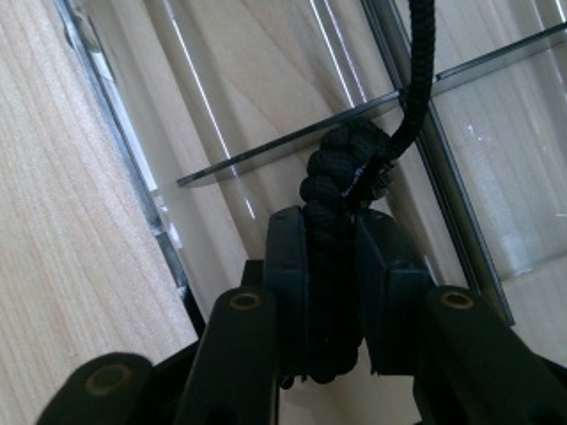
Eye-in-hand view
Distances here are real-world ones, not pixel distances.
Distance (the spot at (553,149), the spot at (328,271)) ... 3.4 in
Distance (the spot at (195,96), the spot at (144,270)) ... 2.2 in
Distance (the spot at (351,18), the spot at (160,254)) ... 3.6 in
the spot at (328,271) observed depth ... 3.6 in
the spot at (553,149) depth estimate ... 4.6 in
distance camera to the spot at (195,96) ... 4.6 in
